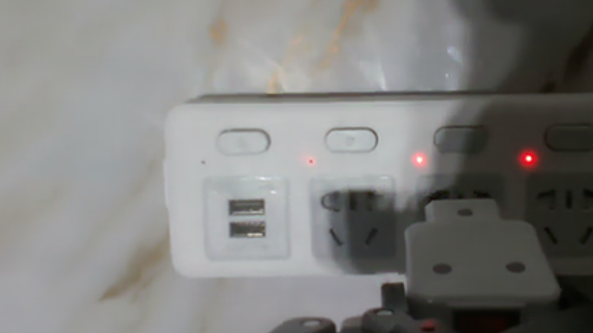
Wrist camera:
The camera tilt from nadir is 12°.
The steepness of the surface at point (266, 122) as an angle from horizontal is 15°.
